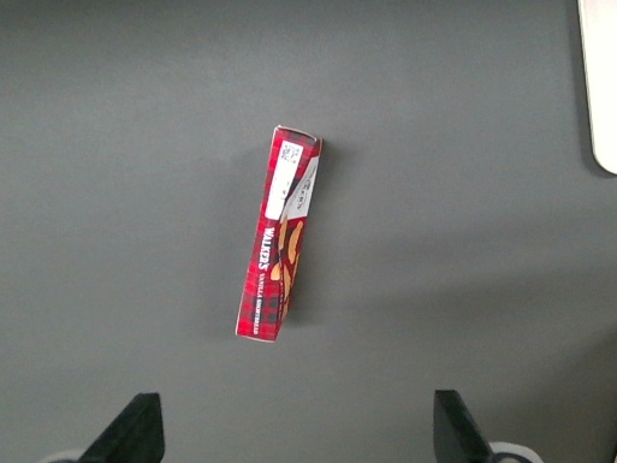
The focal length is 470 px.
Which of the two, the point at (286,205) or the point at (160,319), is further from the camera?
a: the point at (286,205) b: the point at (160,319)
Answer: b
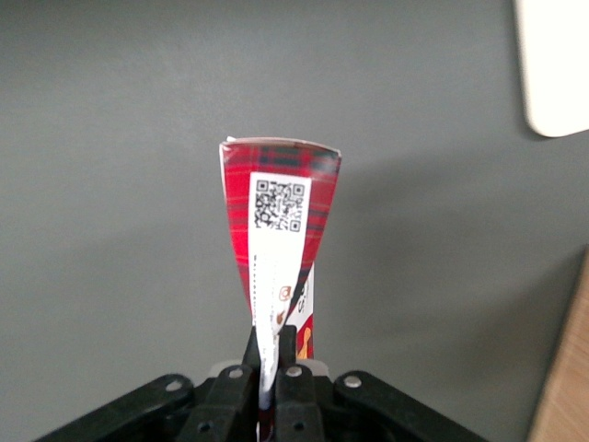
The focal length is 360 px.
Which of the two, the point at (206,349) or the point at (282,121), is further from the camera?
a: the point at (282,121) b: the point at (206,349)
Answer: b
